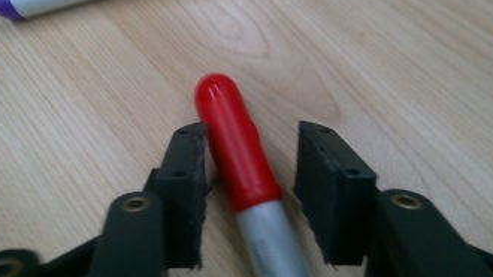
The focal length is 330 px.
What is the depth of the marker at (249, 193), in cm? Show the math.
True size ≈ 1.3 cm
Edges: (230, 201), (277, 184)
Size in the image = sqrt((277 - 230)^2 + (201 - 184)^2) = 50 px
Depth = focal length * true size / size in the image = 330 * 1.3 / 50 = 8.6 cm
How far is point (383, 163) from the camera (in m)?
0.116
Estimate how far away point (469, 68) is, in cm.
12.8
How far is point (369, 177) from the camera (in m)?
0.067
